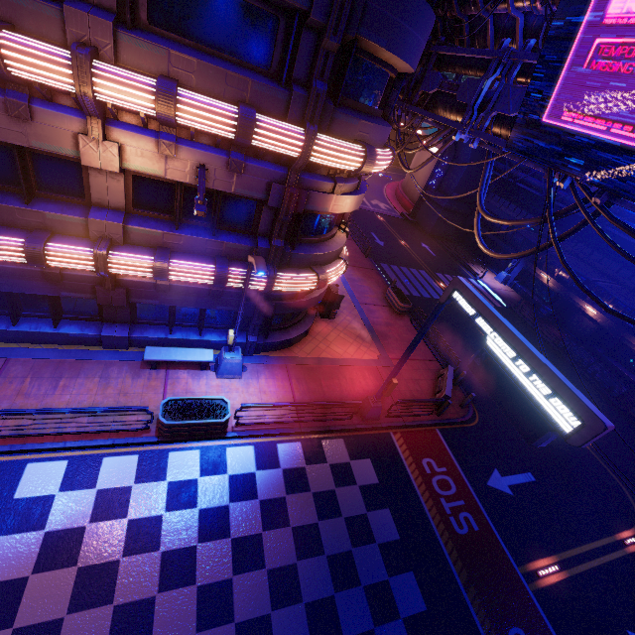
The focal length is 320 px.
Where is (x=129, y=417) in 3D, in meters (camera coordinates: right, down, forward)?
(-6.33, 3.36, 10.69)

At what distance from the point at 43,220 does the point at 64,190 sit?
1.08 metres

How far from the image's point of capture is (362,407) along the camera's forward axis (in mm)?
13836

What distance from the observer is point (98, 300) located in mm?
10992

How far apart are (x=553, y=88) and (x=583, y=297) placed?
26.8 meters

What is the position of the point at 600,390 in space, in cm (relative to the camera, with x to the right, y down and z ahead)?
(2007, 517, 2250)

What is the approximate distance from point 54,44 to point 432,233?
3846 cm

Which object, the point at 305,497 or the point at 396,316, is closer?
the point at 305,497

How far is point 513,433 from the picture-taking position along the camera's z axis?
1641 centimetres

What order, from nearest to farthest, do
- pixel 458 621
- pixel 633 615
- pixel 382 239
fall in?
pixel 458 621
pixel 633 615
pixel 382 239

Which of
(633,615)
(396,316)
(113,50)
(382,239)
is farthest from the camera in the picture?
(382,239)

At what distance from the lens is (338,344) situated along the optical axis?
56.2 ft

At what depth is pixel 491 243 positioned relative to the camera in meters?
36.5

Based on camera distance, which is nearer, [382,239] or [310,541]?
[310,541]

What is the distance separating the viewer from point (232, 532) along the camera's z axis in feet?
30.4

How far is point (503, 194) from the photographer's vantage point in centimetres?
3688

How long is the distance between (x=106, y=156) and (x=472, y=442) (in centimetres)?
1772

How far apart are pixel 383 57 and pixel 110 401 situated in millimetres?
13877

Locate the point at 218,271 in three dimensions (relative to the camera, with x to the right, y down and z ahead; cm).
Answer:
(-330, -154, 1060)

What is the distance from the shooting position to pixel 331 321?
18.6m

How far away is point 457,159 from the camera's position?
120ft

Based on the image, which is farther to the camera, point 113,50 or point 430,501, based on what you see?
point 430,501

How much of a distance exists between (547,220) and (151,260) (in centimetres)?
1199
